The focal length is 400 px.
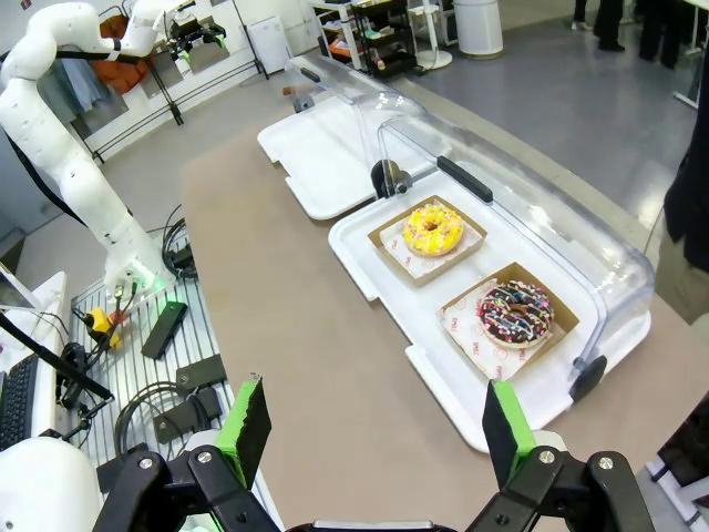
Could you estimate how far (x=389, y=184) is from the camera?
665mm

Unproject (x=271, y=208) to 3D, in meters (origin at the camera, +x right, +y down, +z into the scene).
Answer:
(-0.172, -0.134, 0.807)

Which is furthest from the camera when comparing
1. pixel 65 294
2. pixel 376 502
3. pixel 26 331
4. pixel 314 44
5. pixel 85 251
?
pixel 314 44

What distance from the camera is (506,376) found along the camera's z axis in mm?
453

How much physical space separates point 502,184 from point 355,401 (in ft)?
1.051

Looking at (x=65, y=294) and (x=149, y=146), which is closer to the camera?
(x=65, y=294)

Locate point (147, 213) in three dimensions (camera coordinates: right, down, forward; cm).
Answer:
(-150.8, -44.2, 262.9)

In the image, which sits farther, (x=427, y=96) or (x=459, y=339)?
(x=427, y=96)

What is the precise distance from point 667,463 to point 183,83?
473.6 centimetres

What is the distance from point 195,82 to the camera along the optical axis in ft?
12.178

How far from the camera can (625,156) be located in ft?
6.125

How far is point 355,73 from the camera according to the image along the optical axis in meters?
0.706

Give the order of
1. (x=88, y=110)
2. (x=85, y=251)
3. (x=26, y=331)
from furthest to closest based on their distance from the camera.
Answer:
(x=88, y=110), (x=85, y=251), (x=26, y=331)

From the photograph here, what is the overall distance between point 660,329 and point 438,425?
33.7 cm

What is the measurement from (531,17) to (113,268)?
4685mm

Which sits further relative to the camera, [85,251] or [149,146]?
[149,146]

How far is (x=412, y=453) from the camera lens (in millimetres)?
439

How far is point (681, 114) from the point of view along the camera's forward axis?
1.994 metres

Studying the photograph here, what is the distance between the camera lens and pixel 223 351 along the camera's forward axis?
60.6 centimetres

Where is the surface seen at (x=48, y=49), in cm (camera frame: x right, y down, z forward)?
(-61.3, -44.8, 53.3)

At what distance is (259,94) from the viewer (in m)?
3.472

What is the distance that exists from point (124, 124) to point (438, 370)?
445.3cm

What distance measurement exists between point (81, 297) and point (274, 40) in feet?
11.490
